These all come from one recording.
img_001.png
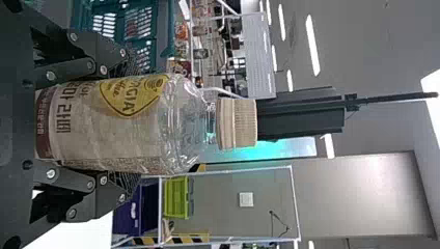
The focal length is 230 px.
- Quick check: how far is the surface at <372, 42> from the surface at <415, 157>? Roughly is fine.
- 1.4 m
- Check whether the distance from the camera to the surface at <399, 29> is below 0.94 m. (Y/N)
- N
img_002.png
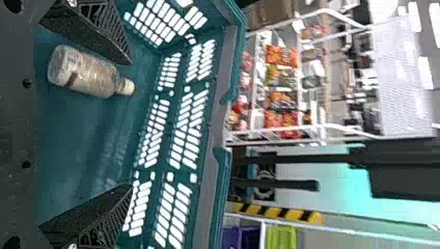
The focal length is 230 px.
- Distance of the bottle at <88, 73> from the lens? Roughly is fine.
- 0.4 m
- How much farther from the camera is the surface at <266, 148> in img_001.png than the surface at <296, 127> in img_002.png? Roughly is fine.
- 1.1 m
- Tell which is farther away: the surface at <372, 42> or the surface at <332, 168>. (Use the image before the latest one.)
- the surface at <372, 42>
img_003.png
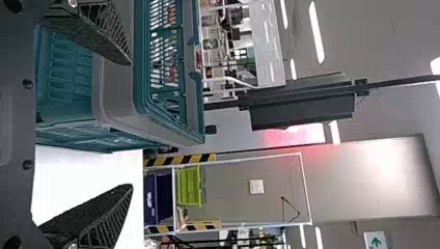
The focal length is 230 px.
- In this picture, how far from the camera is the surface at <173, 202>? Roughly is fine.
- 2.0 m
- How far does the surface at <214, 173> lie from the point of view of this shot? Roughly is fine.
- 2.2 m
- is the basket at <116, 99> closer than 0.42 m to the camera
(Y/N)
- Y
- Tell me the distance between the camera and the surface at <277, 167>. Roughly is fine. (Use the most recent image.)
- 2.2 m
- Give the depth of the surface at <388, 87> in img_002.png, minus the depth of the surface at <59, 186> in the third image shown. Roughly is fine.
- 0.8 m
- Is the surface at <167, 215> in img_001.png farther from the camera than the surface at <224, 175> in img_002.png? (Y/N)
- Y
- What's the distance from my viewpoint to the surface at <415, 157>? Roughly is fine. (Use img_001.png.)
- 2.0 m
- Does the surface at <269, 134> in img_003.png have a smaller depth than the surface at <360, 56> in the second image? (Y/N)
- Y
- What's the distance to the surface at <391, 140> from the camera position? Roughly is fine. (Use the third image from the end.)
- 2.3 m
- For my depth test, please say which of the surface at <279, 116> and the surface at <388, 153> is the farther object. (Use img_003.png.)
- the surface at <388, 153>
